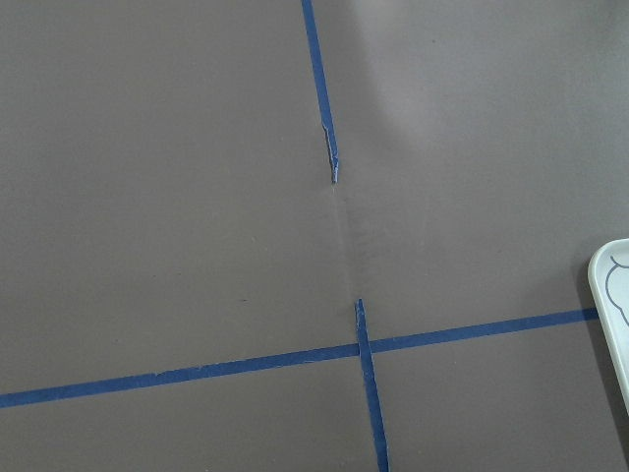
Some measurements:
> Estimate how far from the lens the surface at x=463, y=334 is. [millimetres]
384 millimetres
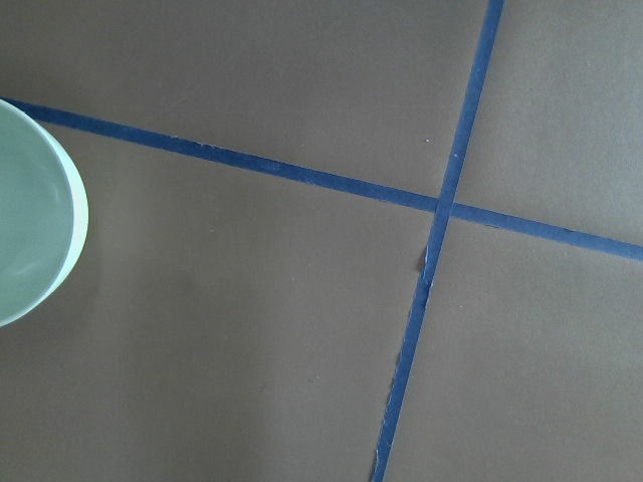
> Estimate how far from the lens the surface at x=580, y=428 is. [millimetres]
330 millimetres
